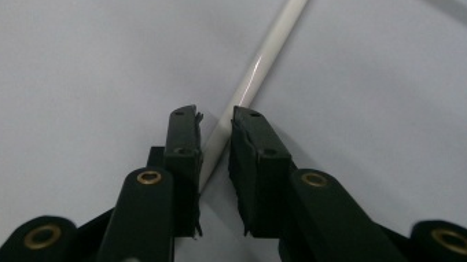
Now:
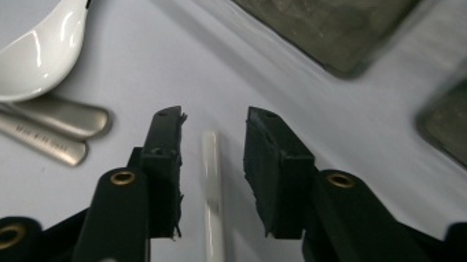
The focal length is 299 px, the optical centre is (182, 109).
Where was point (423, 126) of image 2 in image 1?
out of view
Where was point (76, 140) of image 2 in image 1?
out of view
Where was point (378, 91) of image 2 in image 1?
out of view
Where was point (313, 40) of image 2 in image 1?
out of view
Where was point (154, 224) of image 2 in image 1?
on the gripper
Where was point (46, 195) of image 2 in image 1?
out of view
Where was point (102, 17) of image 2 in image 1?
out of view
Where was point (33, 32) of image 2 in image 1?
out of view
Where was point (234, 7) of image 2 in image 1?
out of view
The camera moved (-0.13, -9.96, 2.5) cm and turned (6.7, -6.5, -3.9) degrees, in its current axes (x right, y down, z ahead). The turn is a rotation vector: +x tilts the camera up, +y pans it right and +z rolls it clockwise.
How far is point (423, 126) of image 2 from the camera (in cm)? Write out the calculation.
Same point in image 1: out of view, so can't triangulate
Depth ≈ 12.0 cm
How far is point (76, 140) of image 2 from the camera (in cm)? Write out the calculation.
Same point in image 1: out of view, so can't triangulate
Depth ≈ 14.0 cm
